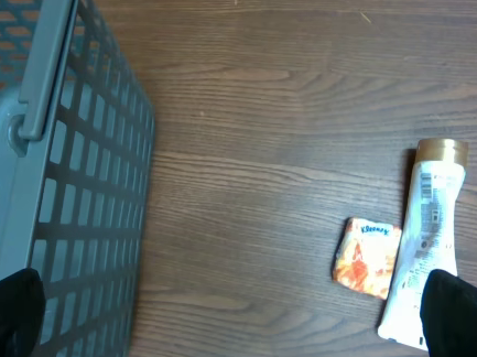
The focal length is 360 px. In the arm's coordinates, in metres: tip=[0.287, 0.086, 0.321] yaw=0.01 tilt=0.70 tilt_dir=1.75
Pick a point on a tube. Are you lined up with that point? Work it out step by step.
Tube: pixel (427, 255)
Going straight down, the gripper lands at: (265, 259)
Gap right in the picture ≈ 0.162 m
Gap up in the picture ≈ 0.007 m
Picture right, in the arm's axes = (cos(yaw), sin(yaw)) = (cos(0.01), sin(0.01)) = (1.000, 0.010)
Picture up, in the arm's axes = (-sin(yaw), cos(yaw)) = (-0.010, 1.000)
Move = gap right · picture right + gap up · picture up = 0.162 · (1.000, 0.010) + 0.007 · (-0.010, 1.000) = (0.162, 0.009) m
Goal = tip + move = (0.287, 0.086) + (0.162, 0.009) = (0.449, 0.095) m
Distance to move = √(0.162² + 0.009²) = 0.162 m
Lined up (within 0.02 m)? 0.162 ≥ 0.02, so no
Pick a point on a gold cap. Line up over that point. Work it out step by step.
Gold cap: pixel (444, 150)
Going straight down, the gripper lands at: (265, 259)
Gap right in the picture ≈ 0.184 m
Gap up in the picture ≈ 0.110 m
Picture right, in the arm's axes = (cos(yaw), sin(yaw)) = (cos(0.01), sin(0.01)) = (1.000, 0.010)
Picture up, in the arm's axes = (-sin(yaw), cos(yaw)) = (-0.010, 1.000)
Move = gap right · picture right + gap up · picture up = 0.184 · (1.000, 0.010) + 0.110 · (-0.010, 1.000) = (0.183, 0.112) m
Goal = tip + move = (0.287, 0.086) + (0.183, 0.112) = (0.470, 0.198) m
Distance to move = √(0.183² + 0.112²) = 0.215 m
Already lined up (within 0.02 m)? 0.215 ≥ 0.02, so no
